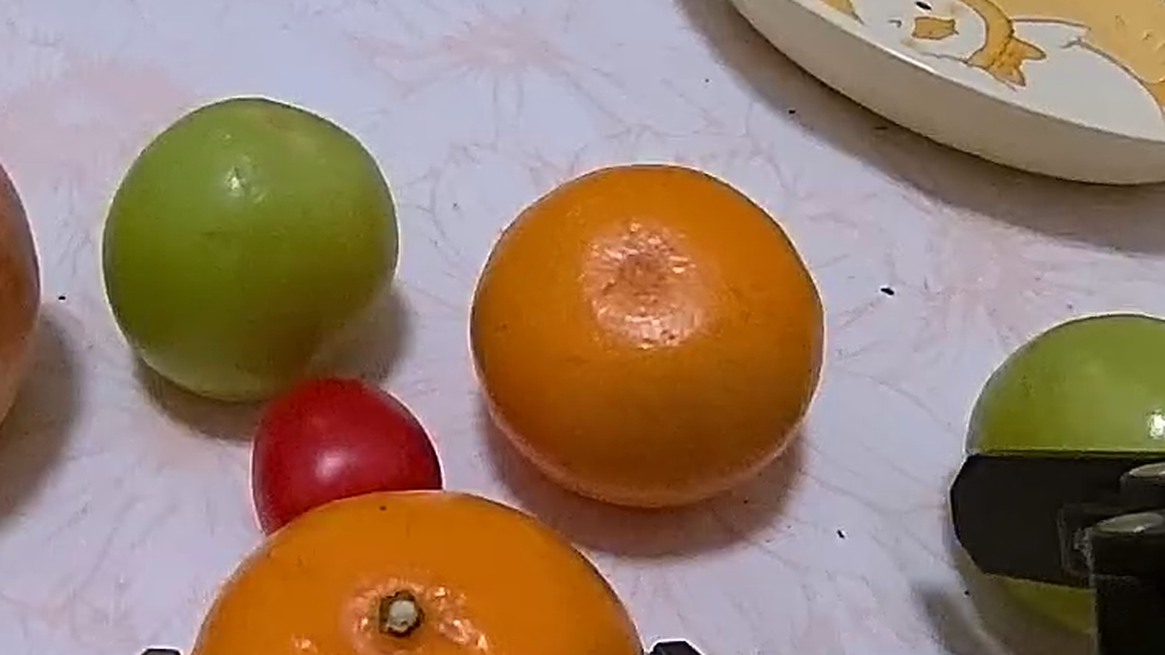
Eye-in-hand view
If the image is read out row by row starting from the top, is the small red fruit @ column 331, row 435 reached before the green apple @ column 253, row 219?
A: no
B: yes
A
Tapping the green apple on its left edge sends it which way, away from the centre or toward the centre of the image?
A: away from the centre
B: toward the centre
B
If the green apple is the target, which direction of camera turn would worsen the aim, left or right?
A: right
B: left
A
